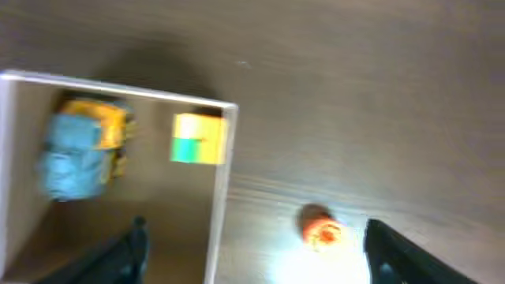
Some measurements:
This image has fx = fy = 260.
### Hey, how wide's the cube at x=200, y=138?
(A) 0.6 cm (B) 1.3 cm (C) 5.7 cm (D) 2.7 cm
C

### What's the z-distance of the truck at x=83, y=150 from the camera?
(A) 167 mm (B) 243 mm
B

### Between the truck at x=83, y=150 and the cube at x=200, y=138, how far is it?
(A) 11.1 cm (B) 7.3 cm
A

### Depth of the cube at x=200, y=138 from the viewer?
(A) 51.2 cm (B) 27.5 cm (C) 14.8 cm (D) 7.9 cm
B

